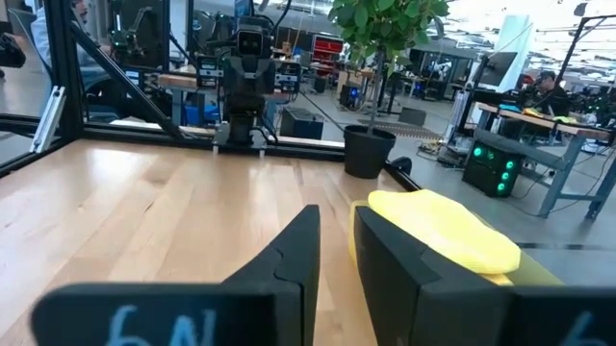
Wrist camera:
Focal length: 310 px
The spot at (582, 73) lies at roughly 3.36 meters from the camera.
A string stretched from the spot at (424, 200) to the spot at (598, 174) would measure 3.96 meters.
From the viewpoint of this photo, the spot at (449, 71) is 4.59 meters away.
Measured from the camera, the spot at (538, 26) is 3.58 meters away.
